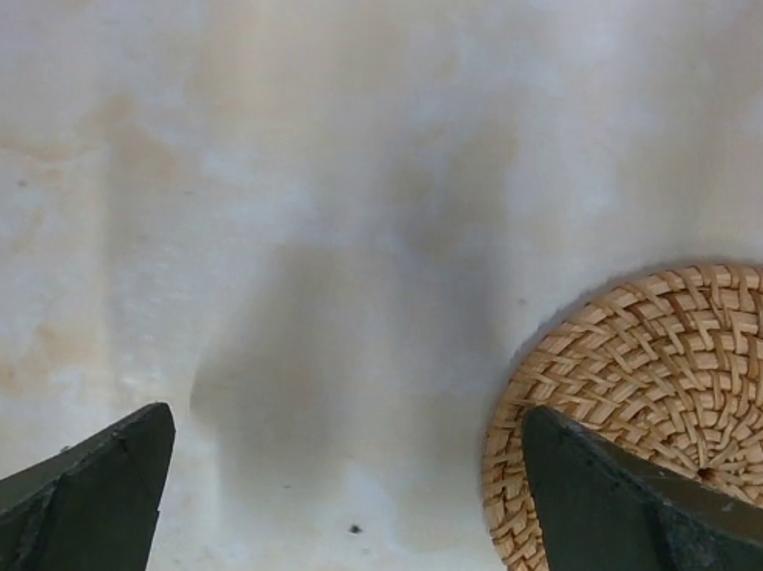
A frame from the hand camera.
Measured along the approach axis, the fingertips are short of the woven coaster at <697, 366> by 0.008 m.
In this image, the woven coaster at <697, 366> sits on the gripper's right.
